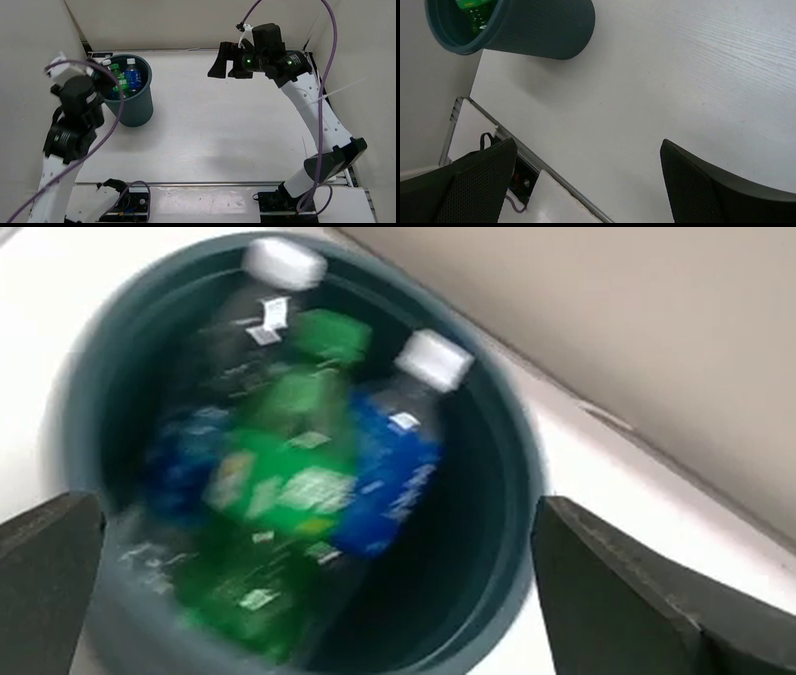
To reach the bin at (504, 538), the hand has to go right.
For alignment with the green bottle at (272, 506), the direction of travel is left.
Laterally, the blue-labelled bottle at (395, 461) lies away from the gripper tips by 3.2 cm right.
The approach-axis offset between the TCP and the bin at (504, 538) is 11.9 cm.
